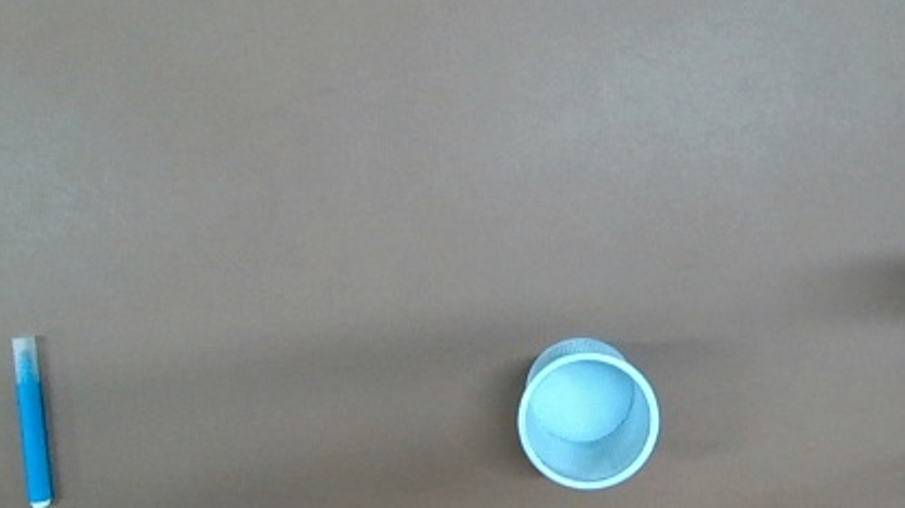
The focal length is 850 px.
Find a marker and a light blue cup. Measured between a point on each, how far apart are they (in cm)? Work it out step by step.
Marker: at (27, 347), depth ~ 62.4 cm
Light blue cup: at (587, 408), depth ~ 61.9 cm
Offset across the image ~ 42.0 cm
Depth offset = 62.4 - 61.9 = 0.5 cm
Distance = sqrt(offset across the image**2 + depth offset**2) = sqrt(42.0**2 + 0.5**2) = 42.0 cm
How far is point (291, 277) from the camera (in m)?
0.62
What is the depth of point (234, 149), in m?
0.60
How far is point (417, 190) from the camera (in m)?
0.61
